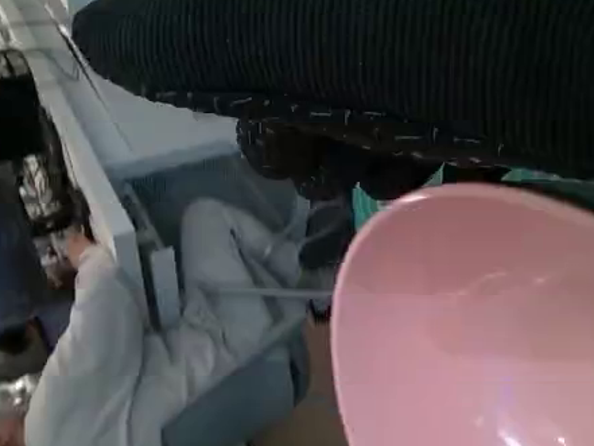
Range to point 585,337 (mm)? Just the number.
127
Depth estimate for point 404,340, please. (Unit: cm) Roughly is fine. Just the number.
15
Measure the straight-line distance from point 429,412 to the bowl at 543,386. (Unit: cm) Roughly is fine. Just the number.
3
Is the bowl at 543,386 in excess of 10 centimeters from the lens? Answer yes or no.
Yes.
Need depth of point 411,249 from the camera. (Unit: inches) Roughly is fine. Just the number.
5
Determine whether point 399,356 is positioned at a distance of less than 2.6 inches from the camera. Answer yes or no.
No.
